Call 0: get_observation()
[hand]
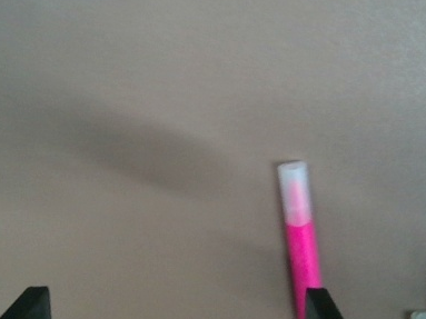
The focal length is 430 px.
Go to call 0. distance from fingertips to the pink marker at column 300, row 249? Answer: 118 mm
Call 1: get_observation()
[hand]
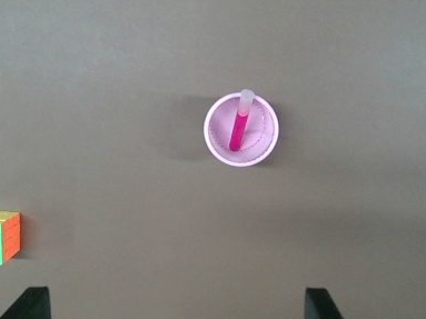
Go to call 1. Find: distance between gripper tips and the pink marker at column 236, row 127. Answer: 411 mm
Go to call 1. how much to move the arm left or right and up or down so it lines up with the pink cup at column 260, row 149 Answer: 81 mm right, then 31 mm up
